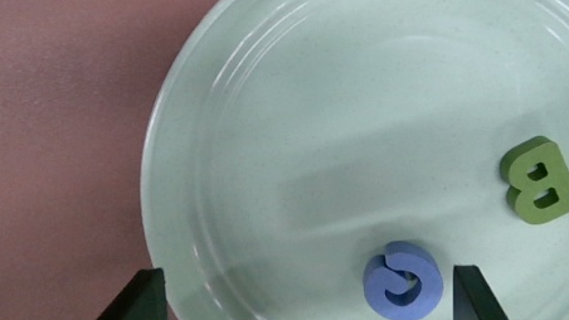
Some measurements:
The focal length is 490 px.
1. I want a half-size crop that excludes the green letter located at <541, 195>. Which half do I discard, right or left?
A. right
B. left
A. right
2. Sharing only one half of the picture, left or right, which half would mostly show the green letter located at <541, 195>?
A. left
B. right
B. right
